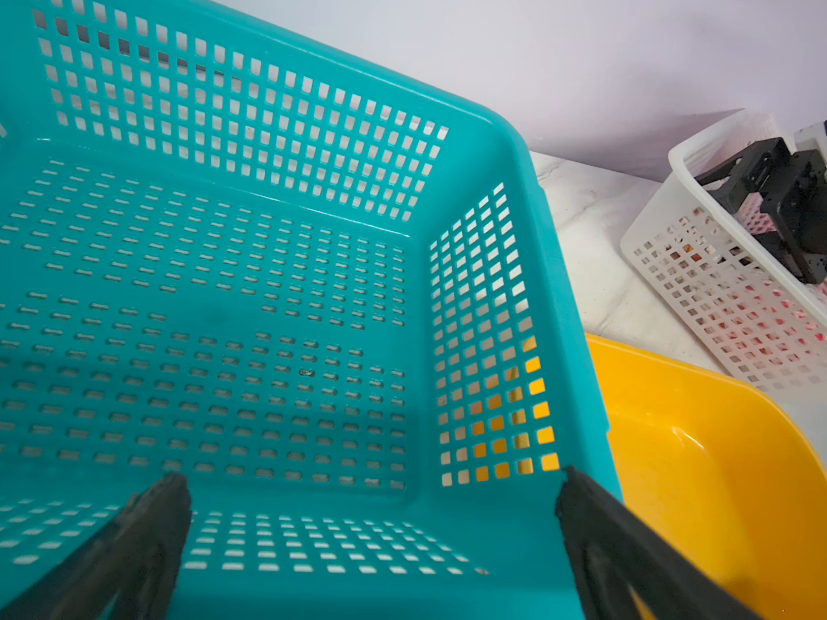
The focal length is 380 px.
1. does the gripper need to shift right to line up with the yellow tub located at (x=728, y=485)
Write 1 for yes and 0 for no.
1
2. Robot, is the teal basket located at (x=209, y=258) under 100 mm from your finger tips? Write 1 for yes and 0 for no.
0
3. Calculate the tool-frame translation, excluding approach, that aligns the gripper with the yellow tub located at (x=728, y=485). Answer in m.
0.27 m to the right, then 0.18 m down.
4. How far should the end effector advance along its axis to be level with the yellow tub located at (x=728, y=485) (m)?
0.13 m.
